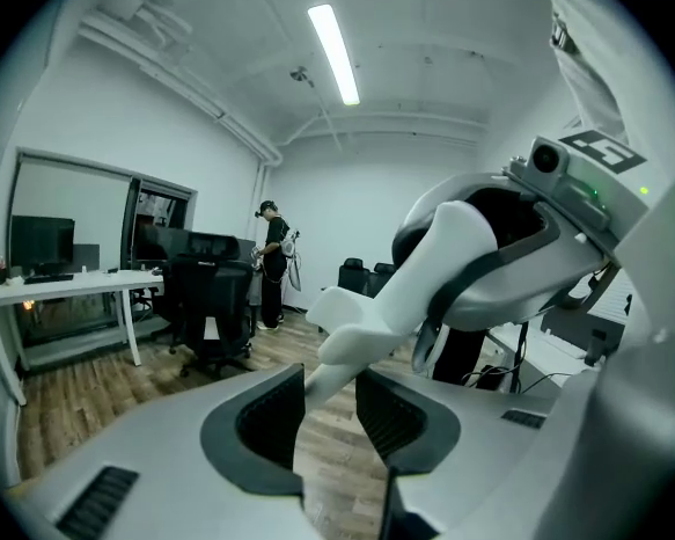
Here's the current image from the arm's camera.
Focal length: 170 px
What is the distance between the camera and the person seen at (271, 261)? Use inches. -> 85.4 inches
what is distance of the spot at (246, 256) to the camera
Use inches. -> 107.1 inches
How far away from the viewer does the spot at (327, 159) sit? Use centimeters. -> 297.9 centimeters
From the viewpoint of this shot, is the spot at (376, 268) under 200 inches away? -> yep
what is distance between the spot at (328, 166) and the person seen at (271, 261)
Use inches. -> 82.2 inches
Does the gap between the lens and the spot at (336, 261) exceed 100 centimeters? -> yep
